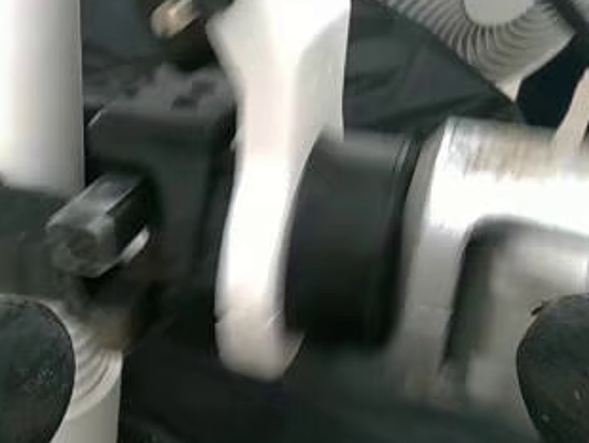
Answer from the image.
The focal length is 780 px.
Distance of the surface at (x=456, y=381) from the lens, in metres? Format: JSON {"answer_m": 0.154}
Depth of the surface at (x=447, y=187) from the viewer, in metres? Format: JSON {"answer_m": 0.143}
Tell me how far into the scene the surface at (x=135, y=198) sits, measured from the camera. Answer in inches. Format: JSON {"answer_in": 5.7}
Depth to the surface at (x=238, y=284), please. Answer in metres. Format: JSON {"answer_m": 0.142}
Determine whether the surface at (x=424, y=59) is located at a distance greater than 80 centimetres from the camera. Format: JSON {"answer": false}
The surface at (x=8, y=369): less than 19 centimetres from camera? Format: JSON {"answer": true}
